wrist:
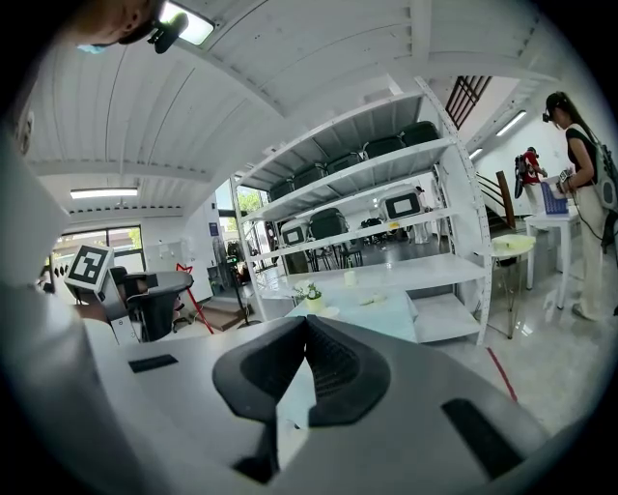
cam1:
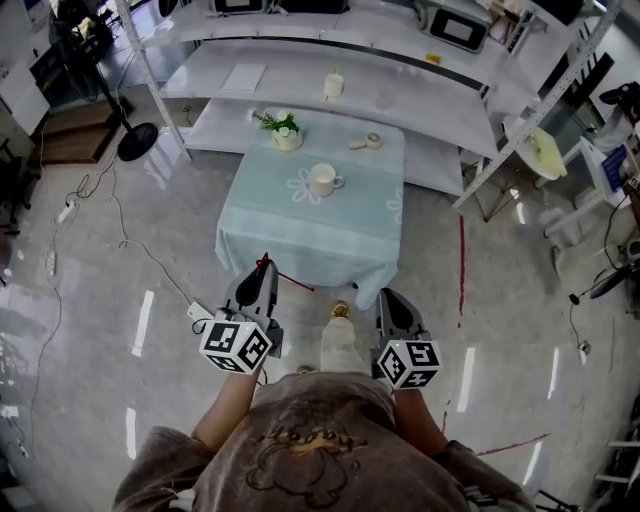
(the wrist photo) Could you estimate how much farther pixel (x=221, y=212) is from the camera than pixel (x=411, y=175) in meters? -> 3.72 m
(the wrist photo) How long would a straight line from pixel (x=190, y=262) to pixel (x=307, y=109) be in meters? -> 4.28 m
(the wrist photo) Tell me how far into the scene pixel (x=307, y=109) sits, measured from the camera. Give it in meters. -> 1.54 m
